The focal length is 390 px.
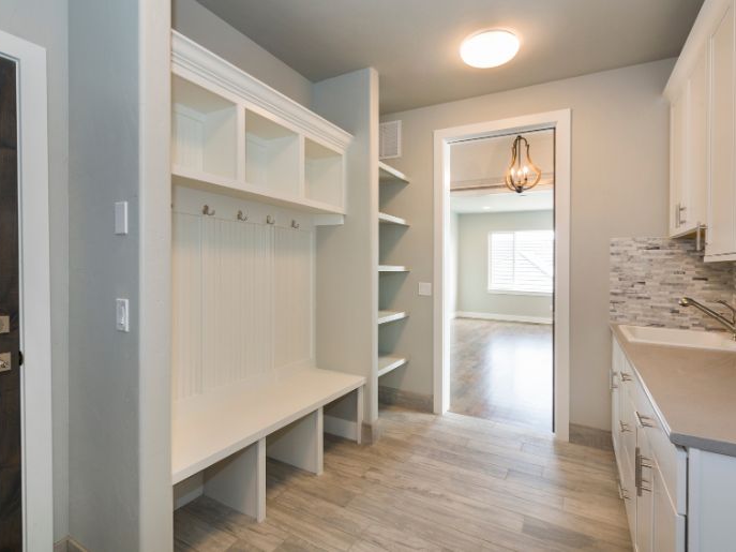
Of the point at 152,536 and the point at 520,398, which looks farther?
the point at 520,398

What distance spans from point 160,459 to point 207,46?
2.10 metres

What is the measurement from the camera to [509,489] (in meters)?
2.28

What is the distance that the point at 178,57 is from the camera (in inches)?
65.7

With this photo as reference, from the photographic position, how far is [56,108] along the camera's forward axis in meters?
1.59

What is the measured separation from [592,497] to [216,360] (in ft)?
7.28

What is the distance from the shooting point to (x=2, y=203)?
146 centimetres

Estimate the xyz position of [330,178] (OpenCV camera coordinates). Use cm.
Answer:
(-28, -72, 291)

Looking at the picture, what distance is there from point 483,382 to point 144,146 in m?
3.98

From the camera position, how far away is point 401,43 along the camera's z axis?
247 cm

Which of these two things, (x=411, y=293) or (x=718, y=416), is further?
(x=411, y=293)

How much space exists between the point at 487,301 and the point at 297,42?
7.92m

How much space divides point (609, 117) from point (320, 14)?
207cm

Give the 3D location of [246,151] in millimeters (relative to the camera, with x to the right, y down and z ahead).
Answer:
(-740, -759, 2402)

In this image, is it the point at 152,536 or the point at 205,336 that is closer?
the point at 152,536

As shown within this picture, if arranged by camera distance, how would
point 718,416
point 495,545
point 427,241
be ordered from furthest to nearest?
point 427,241 > point 495,545 > point 718,416

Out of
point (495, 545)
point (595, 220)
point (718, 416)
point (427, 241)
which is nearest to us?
point (718, 416)

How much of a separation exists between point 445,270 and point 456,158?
2.03 meters

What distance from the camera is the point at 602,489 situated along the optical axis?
228cm

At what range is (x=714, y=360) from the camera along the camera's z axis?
1.68 meters

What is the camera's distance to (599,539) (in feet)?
6.08

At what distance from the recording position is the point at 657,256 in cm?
267

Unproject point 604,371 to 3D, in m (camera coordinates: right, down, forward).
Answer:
(1.69, 0.68, 2.84)
